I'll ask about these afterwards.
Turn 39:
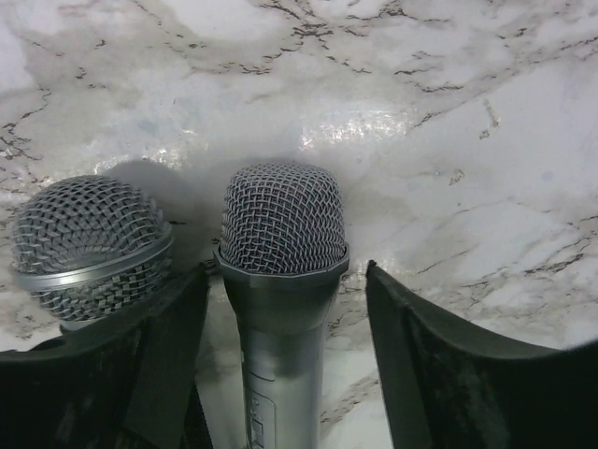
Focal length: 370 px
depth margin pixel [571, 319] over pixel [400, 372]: 9.2cm
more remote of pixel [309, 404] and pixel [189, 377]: pixel [309, 404]
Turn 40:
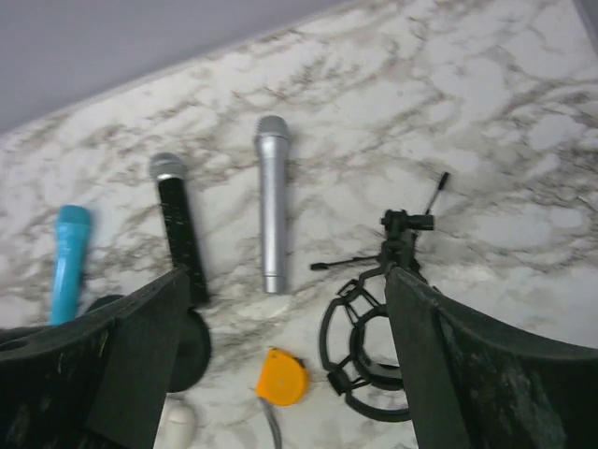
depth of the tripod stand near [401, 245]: 28.8cm
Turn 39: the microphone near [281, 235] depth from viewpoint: 12.1cm
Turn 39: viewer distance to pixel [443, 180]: 16.3cm
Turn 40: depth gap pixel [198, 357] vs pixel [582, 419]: 42.1cm
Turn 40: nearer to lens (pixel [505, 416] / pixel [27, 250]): pixel [505, 416]
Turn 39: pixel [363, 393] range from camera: 19.0cm
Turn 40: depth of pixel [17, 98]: 64.8cm
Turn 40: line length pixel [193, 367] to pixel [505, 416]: 46.5cm
